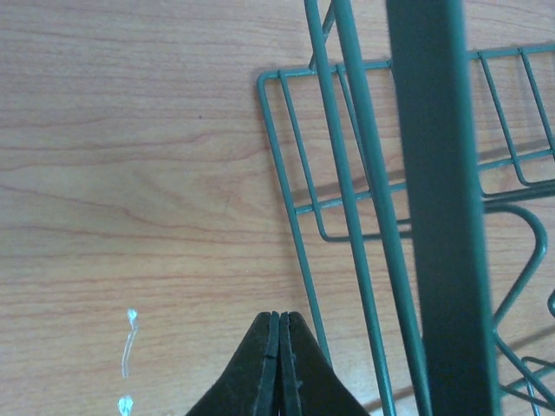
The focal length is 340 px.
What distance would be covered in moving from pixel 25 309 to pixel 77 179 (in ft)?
0.166

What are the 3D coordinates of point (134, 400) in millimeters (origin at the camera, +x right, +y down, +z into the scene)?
(-54, 74, 130)

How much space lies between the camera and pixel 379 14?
174 millimetres

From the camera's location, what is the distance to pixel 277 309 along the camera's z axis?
14.8cm

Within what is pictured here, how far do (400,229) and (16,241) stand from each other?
164mm

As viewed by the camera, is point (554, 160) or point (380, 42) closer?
point (380, 42)

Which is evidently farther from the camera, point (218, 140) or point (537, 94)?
point (537, 94)

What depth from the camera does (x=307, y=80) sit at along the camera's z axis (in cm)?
16.0

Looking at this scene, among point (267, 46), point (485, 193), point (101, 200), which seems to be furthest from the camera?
point (485, 193)

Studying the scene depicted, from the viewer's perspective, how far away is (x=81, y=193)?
0.426ft

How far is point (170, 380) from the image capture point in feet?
0.440

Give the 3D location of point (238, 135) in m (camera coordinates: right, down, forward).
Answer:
(-0.016, -0.032, 0.149)

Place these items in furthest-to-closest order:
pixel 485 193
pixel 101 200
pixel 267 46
1. pixel 485 193
2. pixel 267 46
3. pixel 101 200

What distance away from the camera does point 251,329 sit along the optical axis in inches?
3.12

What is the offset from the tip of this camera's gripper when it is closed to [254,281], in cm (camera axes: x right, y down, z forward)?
(-1.0, -0.4, 5.1)

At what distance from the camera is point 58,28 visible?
5.17 inches

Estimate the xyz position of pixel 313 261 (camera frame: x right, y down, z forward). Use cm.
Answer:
(1.8, 2.4, 15.4)

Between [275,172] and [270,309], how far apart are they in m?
0.060

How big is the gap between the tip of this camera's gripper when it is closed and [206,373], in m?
0.061

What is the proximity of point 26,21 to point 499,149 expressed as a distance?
0.233 m

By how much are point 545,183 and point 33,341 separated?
0.264 m

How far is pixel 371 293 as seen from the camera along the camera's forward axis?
0.160 m

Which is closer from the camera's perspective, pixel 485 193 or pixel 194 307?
pixel 194 307

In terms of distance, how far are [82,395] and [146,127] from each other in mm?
105

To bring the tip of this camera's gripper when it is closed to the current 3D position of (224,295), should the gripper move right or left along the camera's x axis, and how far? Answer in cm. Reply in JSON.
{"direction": "left", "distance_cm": 2.3}

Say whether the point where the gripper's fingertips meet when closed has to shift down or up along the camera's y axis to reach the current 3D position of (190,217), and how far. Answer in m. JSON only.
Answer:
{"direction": "up", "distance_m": 0.031}

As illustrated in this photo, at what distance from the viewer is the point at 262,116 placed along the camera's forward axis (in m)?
0.152
